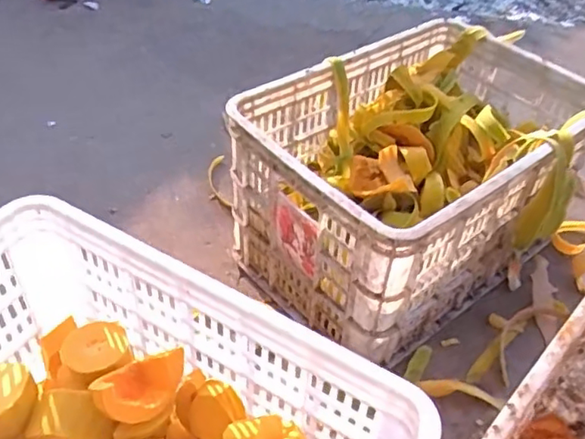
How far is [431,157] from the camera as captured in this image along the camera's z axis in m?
0.994

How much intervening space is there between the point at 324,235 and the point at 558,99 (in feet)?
1.763

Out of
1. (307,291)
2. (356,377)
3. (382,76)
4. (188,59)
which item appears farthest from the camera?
(188,59)

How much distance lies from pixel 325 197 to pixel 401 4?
5.399ft

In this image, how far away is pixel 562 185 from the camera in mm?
850

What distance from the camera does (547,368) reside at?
56.1cm

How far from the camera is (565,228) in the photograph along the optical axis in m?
1.126

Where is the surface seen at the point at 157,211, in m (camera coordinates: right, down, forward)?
(-0.248, -0.014, 1.104)

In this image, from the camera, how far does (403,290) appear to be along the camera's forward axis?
76.1 centimetres

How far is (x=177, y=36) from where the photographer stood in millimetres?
1620

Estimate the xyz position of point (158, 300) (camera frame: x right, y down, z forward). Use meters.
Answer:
(-0.152, 0.092, 0.686)

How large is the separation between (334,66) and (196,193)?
37.3 centimetres

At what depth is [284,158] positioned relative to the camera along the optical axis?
0.761m

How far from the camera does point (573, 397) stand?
0.764m

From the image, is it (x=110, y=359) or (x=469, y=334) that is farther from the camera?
(x=469, y=334)

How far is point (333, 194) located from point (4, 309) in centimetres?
42.3

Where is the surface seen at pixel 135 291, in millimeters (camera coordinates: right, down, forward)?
(-182, 84, 701)

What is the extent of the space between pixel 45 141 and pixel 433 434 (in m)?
1.078

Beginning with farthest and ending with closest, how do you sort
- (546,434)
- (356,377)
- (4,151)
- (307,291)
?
(4,151) > (307,291) > (546,434) > (356,377)

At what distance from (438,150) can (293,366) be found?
21.87 inches

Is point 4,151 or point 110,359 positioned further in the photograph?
point 4,151

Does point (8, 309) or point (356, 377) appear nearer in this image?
point (356, 377)

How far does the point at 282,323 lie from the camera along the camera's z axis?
580 mm
